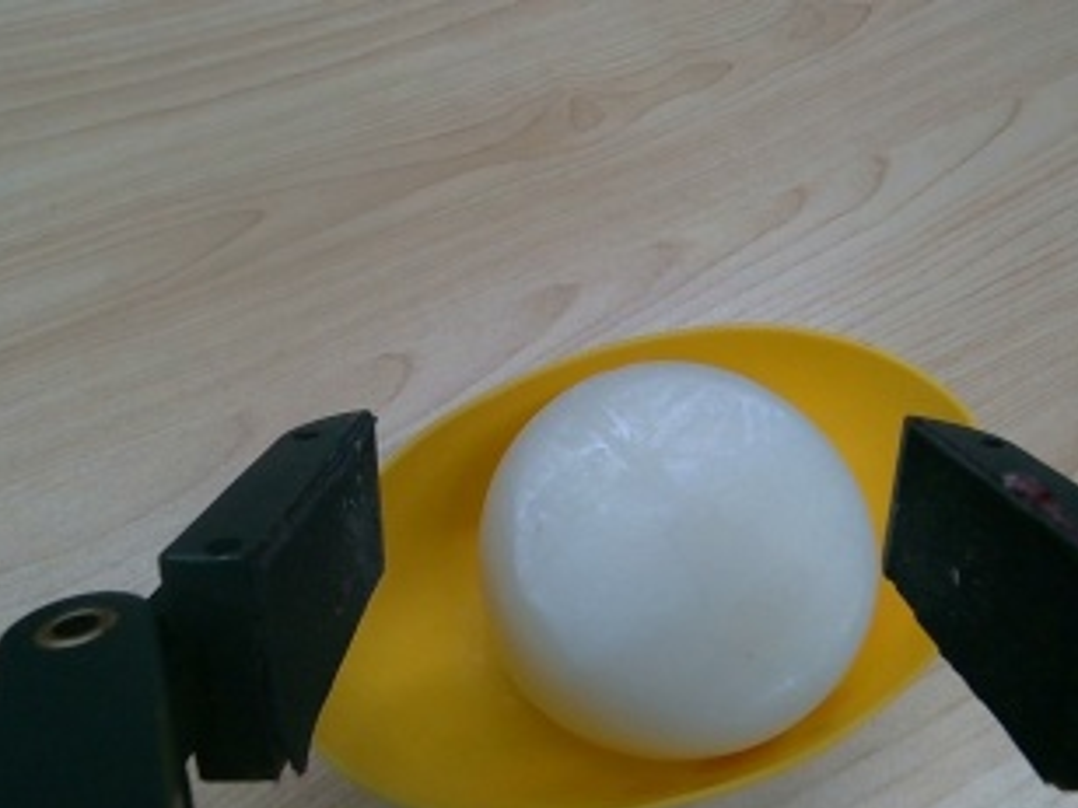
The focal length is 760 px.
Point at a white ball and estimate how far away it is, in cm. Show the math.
Location: (680, 568)
Endpoints: (484, 561), (876, 561)
Size in the image = 876 - 484 = 392 px
Actual size: about 6.2 cm
Distance from the camera = focal length * actual size / size in the image = 760 * 6.2 / 392 = 12.0 cm
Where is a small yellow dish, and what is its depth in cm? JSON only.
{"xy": [432, 732], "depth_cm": 12.4}
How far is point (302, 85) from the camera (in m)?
0.239
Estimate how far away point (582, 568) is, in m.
0.115
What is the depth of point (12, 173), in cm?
21.5
